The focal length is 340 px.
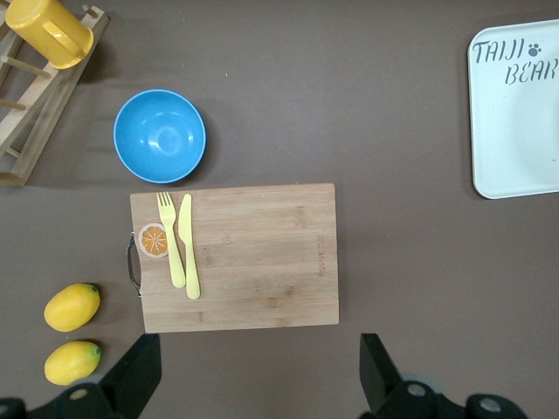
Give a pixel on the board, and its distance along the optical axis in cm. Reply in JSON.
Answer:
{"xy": [253, 262], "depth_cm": 55.5}

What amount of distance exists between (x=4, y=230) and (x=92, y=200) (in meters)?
0.158

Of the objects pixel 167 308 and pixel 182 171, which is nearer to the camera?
pixel 182 171

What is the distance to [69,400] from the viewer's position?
0.330ft

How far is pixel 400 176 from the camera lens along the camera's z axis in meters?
0.552

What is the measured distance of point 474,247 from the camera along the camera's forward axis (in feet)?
1.857

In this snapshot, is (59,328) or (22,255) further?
(22,255)

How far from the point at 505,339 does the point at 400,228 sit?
276 millimetres

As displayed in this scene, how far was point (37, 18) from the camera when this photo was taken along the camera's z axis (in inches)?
15.98

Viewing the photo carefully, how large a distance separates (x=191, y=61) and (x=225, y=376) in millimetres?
532

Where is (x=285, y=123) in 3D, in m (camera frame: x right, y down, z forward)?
(0.005, -0.144, 0.541)

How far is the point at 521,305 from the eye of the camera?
0.579 meters

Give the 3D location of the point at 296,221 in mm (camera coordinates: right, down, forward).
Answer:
(23, 13, 546)

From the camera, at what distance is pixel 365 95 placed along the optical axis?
0.536m

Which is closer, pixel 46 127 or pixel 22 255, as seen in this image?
pixel 46 127

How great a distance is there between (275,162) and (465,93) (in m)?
0.323

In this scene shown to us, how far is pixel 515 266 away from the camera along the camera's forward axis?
570 mm

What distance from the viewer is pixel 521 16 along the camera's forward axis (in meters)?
0.522
